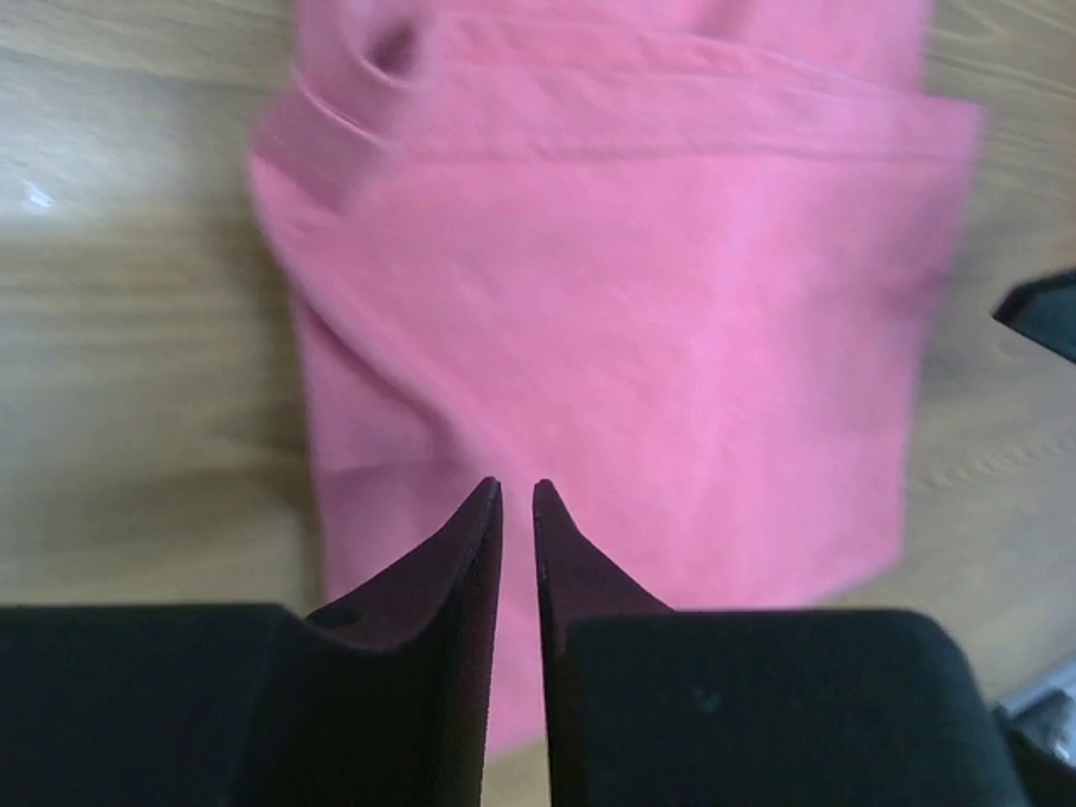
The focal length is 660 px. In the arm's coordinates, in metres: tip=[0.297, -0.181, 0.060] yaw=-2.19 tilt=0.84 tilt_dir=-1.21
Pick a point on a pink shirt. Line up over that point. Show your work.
Pink shirt: at (639, 303)
Spot straight below the gripper: (463, 465)
Offset right in the image ≈ 0.057 m
Offset up in the image ≈ 0.041 m
Image right, in the arm's axes = (cos(yaw), sin(yaw)) = (cos(-2.19), sin(-2.19)) = (-0.580, -0.814)
Image up, in the arm's axes = (-sin(yaw), cos(yaw)) = (0.814, -0.580)
Move = offset right * image right + offset up * image up = 0.057 * (-0.580, -0.814) + 0.041 * (0.814, -0.580) = (0.000, -0.070) m
Target = tip + move = (0.297, -0.181) + (0.000, -0.070) = (0.297, -0.251) m
Length of the move = sqrt(0.000^2 + (-0.070)^2) = 0.070 m
Lined up before moving (within 0.02 m)? 0.070 >= 0.02, so no
